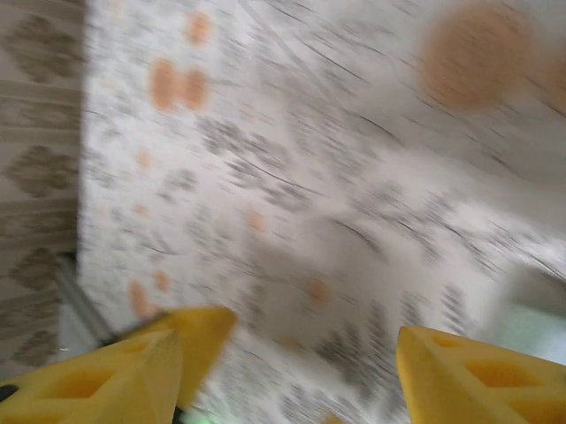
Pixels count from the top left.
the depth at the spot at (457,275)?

about 14.3 cm

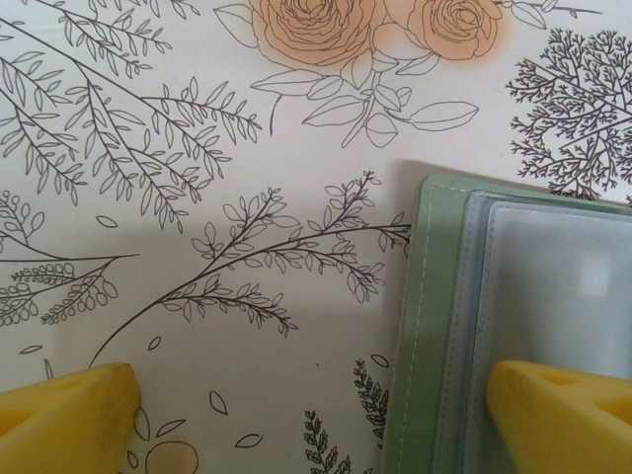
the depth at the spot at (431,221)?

about 9.8 cm

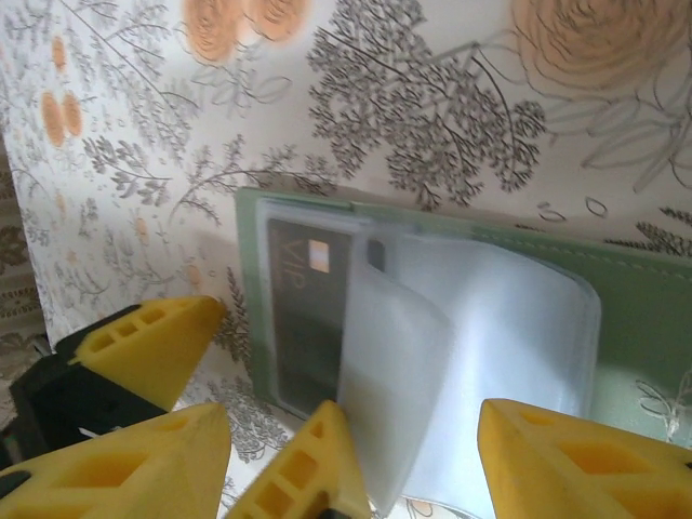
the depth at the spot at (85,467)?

about 6.8 cm

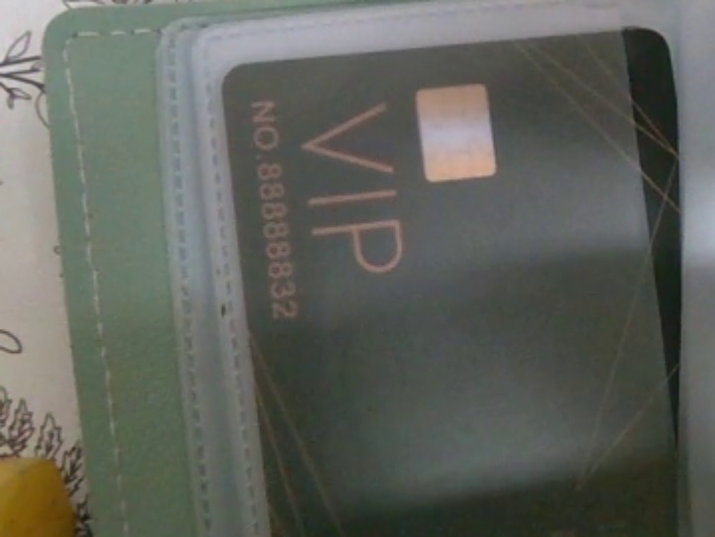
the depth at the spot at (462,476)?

about 9.0 cm

